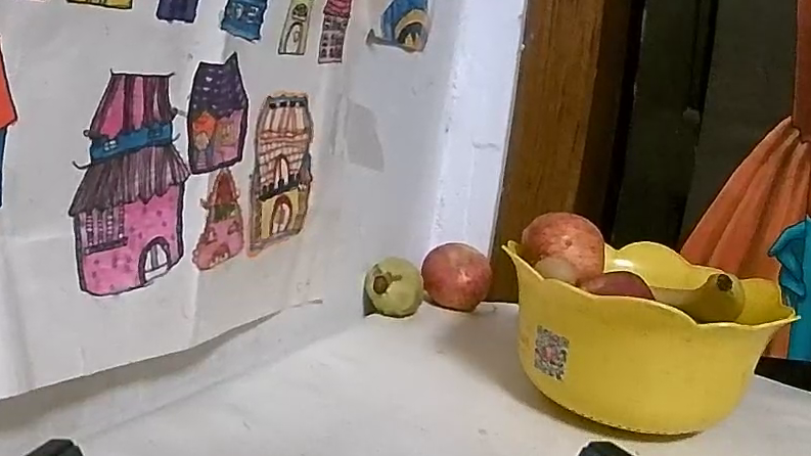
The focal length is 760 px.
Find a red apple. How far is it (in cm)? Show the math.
Location: (456, 271)
Edges: (449, 307), (462, 243)
Span in the image = √((462 − 449)² + (307 − 243)²) = 65 px
Actual span ≈ 6.2 cm
Distance = focal length × actual span / span in the image = 760 × 6.2 / 65 = 72.5 cm
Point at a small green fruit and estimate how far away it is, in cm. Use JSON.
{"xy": [394, 289], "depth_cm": 65.2}
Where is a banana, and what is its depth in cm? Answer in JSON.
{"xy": [718, 299], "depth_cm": 44.7}
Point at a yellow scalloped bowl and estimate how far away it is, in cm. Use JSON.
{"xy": [632, 364], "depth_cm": 42.8}
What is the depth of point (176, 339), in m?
0.419
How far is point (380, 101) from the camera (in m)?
0.616
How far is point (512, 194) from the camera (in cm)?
74.5
